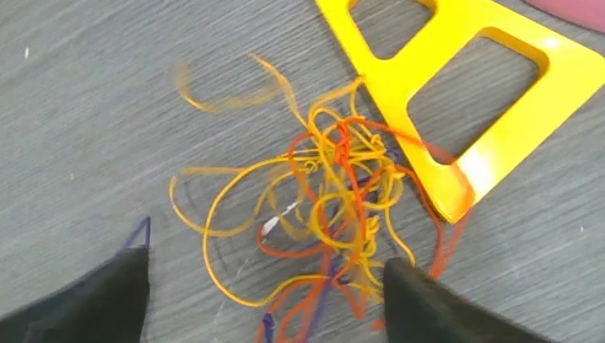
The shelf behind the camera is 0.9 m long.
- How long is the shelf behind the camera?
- The shelf behind the camera is 0.9 m long.
- For this image, determine the depth of the spot at (354,316).
- 257 mm
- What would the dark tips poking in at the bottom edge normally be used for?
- They look like gripper fingers, which are used for grasping and picking things up.
- Distance of the point at (463,95) from the lens?
- 257 mm
- Distance of the spot at (304,134) from the lens?
- 264 mm
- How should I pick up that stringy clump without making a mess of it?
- Pinch it gently near the middle and lift slowly so the loose strands don't snag or pull away.
- Distance of the spot at (204,170) from the lens?
- 270 mm
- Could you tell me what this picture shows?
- A tangle of thin yellow, orange and purple strands lies on a grey wood-grain surface beside a flat yellow piece with cut-outs, with part of something pink in the top corner and dark blurred tips at the bottom.
